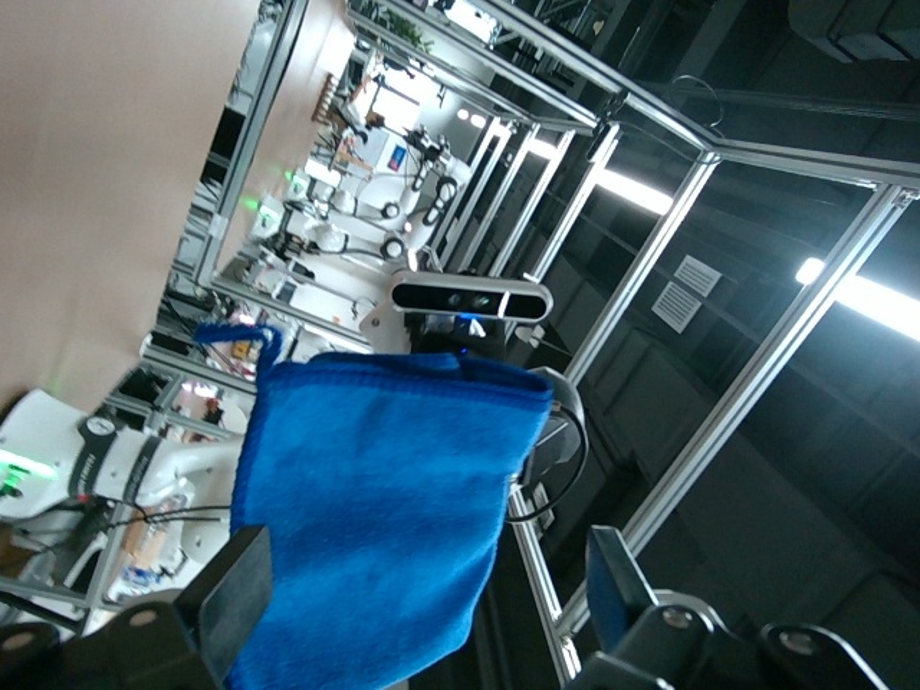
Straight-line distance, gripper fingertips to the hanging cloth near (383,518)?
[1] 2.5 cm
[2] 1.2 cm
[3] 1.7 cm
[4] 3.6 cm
4
